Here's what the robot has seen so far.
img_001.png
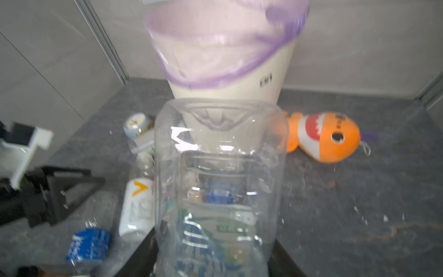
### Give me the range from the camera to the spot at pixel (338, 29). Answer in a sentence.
I'd estimate 17.4 in.

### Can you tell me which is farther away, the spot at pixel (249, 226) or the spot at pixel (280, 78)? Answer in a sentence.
The spot at pixel (280, 78) is the more distant one.

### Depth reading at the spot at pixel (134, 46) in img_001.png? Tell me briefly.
27.3 in, roughly.

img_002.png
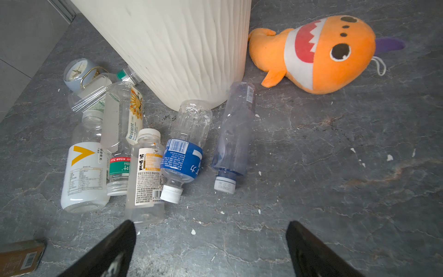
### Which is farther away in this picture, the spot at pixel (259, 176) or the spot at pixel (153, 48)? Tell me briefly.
The spot at pixel (259, 176), I'd say.

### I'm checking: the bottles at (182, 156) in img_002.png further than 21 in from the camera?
no

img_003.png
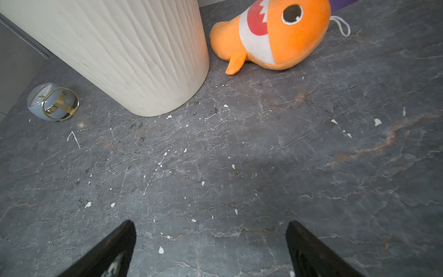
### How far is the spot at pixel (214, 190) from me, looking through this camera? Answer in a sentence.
The camera is 8.7 in from the spot at pixel (214, 190).

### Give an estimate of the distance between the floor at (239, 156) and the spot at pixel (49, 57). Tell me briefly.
Roughly 32.5 in in a straight line.

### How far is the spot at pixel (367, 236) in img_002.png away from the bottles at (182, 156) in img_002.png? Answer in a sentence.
I get 10.9 in.

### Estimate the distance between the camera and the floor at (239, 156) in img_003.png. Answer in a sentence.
It's about 9.1 in away.

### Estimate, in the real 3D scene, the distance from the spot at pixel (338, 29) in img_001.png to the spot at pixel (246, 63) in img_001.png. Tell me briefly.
About 17.7 in, straight-line.

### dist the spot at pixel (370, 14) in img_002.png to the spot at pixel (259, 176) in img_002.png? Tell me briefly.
Close to 16.4 in.

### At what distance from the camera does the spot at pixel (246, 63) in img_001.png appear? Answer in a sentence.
The camera is 7.9 in from the spot at pixel (246, 63) in img_001.png.

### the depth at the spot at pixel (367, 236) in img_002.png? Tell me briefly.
Maybe 8.3 in.

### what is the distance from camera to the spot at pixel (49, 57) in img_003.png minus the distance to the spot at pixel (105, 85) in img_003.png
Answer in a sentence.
It's 14.5 in deeper.

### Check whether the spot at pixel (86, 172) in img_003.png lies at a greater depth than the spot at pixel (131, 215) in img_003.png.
yes

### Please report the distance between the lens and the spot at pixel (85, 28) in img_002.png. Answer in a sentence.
I'd estimate 21.5 in.

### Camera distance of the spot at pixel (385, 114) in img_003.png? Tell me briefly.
Looks like 8.0 in.

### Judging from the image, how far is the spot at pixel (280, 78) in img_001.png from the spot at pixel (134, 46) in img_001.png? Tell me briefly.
Around 27.4 in.

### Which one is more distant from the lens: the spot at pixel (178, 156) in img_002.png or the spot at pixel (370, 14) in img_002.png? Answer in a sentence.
The spot at pixel (370, 14) in img_002.png, it's more distant.

